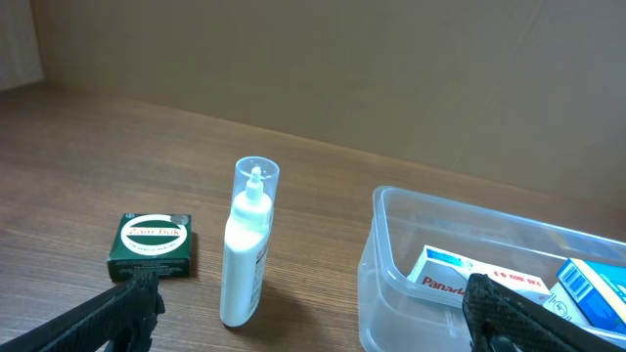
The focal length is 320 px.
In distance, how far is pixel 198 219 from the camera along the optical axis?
0.358m

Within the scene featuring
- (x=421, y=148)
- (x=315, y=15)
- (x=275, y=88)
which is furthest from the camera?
(x=421, y=148)

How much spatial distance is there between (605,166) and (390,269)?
640 millimetres

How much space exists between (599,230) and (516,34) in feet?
1.183

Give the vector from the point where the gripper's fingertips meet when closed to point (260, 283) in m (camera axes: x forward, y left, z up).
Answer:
(0.156, 0.041, -0.050)

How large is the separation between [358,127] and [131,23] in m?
0.430

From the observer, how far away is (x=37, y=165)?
1.250 feet

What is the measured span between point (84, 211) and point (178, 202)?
9.3cm

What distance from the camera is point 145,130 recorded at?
51.0 centimetres

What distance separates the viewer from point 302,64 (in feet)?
1.786

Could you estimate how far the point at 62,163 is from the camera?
0.393 meters

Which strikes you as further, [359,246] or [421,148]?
[421,148]

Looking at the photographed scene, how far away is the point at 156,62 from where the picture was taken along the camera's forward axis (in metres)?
0.561

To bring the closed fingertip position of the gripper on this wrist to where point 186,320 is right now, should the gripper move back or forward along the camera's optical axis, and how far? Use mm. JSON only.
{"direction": "forward", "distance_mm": 158}

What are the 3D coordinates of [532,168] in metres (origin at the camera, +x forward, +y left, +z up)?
(0.612, -0.426, 0.016)

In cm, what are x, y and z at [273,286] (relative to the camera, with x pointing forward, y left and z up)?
(30.0, 3.8, -10.3)

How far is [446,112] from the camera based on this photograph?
56.9cm

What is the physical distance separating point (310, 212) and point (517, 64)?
426mm

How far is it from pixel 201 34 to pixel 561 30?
0.576m

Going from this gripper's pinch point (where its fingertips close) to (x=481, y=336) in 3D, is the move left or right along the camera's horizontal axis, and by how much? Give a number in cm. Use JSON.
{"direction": "right", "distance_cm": 4.7}

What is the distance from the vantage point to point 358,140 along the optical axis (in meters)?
0.608

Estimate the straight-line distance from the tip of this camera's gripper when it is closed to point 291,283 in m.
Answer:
0.225

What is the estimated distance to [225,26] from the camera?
523mm

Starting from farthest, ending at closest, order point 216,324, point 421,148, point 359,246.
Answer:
point 421,148
point 359,246
point 216,324

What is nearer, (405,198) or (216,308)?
(216,308)

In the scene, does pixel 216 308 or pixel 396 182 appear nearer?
pixel 216 308

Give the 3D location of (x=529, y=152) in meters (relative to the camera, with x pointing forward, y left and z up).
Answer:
(0.594, -0.408, 0.047)
